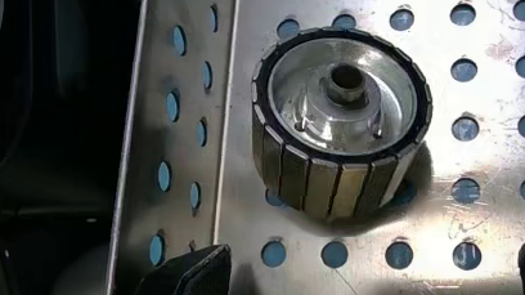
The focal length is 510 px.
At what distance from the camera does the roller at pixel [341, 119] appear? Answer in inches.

4.0 inches

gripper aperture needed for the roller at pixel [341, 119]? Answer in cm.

3.7 centimeters

